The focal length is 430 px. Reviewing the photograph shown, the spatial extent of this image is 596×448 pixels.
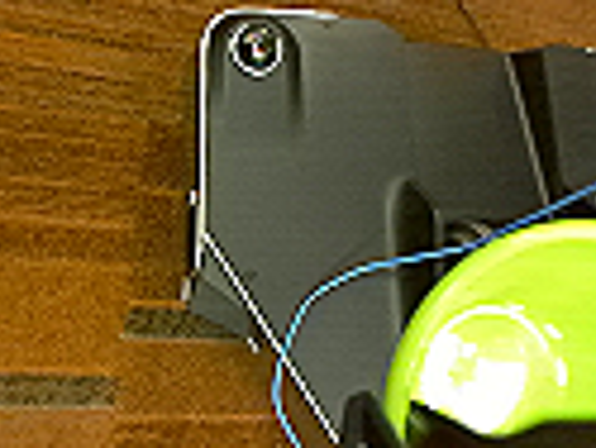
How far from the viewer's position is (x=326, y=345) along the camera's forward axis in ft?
1.338

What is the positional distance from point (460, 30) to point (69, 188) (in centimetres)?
74.6

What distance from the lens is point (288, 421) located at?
1.389 ft

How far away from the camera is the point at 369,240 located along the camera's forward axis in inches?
17.50

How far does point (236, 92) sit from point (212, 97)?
2.5 cm

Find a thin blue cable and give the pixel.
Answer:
(374, 269)

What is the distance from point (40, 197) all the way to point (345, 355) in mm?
551

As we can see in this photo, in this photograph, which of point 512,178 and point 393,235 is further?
point 512,178

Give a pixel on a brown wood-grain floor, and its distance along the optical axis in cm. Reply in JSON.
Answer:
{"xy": [30, 207], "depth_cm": 68.1}

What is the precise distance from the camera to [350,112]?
0.471 metres

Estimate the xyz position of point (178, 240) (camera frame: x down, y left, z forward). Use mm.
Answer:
(26, 184, 673)

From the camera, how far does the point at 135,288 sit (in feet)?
2.228

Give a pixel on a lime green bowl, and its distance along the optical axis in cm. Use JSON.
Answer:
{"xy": [545, 340], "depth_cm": 13.9}

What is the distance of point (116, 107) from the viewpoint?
662 millimetres

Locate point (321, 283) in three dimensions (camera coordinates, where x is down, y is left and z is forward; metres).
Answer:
(0.059, -0.024, 0.427)

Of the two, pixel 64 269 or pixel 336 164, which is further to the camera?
pixel 64 269

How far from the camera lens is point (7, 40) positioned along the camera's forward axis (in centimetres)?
64.8

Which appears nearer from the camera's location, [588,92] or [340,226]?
[340,226]

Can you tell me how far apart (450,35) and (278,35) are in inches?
19.79

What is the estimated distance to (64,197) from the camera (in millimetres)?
672
